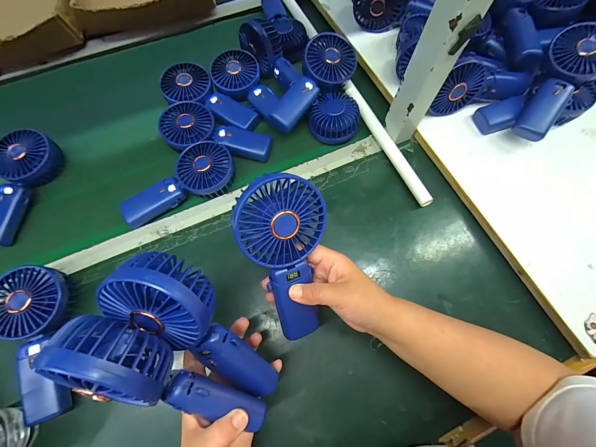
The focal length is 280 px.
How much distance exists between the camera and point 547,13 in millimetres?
457

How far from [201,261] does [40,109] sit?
506 millimetres

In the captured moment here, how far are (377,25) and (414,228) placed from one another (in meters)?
0.40

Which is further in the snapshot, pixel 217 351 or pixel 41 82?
pixel 41 82

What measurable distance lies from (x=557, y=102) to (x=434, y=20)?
263 millimetres

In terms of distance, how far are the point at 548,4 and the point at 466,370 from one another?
1.947 ft

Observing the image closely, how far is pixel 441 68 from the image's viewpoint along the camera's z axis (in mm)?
333

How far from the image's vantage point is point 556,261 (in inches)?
15.26

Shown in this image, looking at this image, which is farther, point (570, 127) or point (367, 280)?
point (570, 127)

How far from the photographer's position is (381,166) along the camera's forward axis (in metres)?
0.46

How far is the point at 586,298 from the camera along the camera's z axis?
370mm

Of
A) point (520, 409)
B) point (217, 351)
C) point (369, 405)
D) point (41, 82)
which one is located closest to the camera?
point (217, 351)

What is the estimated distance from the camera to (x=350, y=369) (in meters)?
0.36

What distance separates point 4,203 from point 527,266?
0.77m

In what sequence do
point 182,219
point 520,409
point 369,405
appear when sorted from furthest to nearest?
point 182,219 > point 369,405 > point 520,409

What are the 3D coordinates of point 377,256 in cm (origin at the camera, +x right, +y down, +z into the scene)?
(11.9, 5.0, 41.5)

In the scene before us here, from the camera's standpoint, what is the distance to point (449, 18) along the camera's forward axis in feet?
0.93

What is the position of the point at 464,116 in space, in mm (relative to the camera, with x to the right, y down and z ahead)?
(282, -181, 469)

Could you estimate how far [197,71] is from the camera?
48.6cm

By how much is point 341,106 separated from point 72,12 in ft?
1.79

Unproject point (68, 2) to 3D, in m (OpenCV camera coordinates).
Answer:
(-0.430, -0.415, 0.518)

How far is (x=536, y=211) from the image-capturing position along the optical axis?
43.2cm
